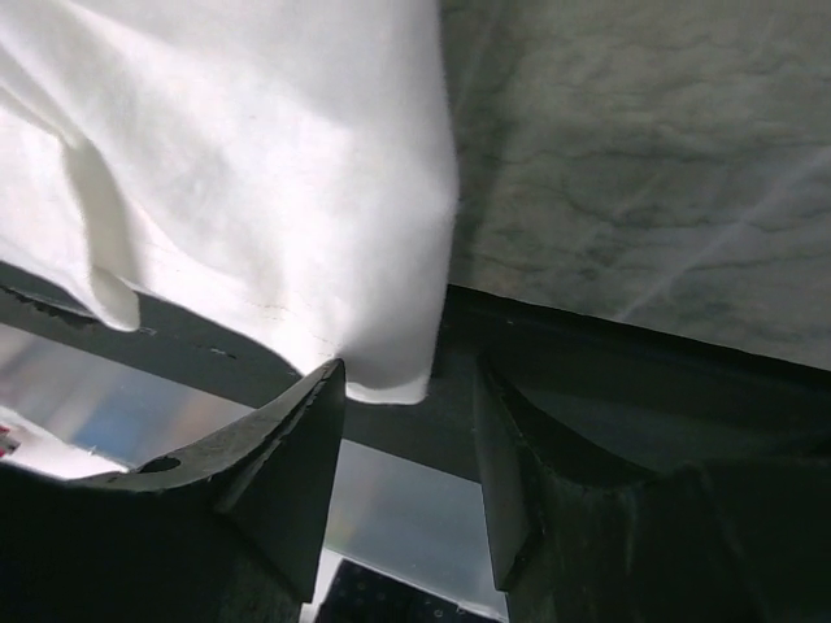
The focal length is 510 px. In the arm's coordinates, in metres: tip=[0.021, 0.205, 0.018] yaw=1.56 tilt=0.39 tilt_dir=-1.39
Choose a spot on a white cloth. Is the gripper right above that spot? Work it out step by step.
White cloth: at (238, 161)
Going straight down, the gripper lands at: (407, 372)
Error right in the picture ≈ -0.037 m
Error up in the picture ≈ 0.064 m
Picture right, in the arm's axes = (cos(yaw), sin(yaw)) = (cos(1.56), sin(1.56)) = (0.011, 1.000)
Picture up, in the arm's axes = (-sin(yaw), cos(yaw)) = (-1.000, 0.011)
Move = error right × picture right + error up × picture up = -0.037 × (0.011, 1.000) + 0.064 × (-1.000, 0.011) = (-0.064, -0.036) m
Target = tip + move = (0.021, 0.205) + (-0.064, -0.036) = (-0.043, 0.169) m
Length of the move = √((-0.064)² + (-0.036)²) = 0.073 m
Lined up (within 0.02 m)? 0.073 ≥ 0.02, so no
